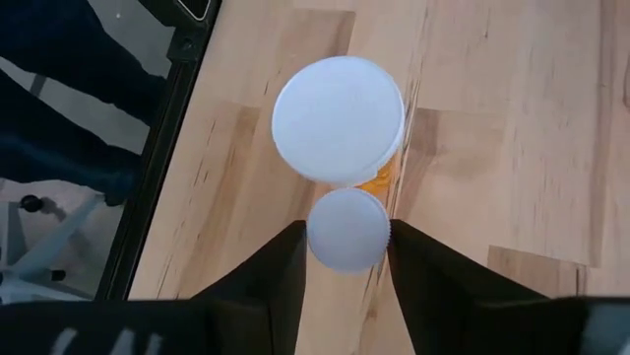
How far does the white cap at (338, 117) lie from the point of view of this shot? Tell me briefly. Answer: Approximately 9.8 centimetres.
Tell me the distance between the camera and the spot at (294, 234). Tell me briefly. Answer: Approximately 9.2 centimetres.
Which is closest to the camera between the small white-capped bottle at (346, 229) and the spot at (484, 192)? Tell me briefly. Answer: That would be the small white-capped bottle at (346, 229).
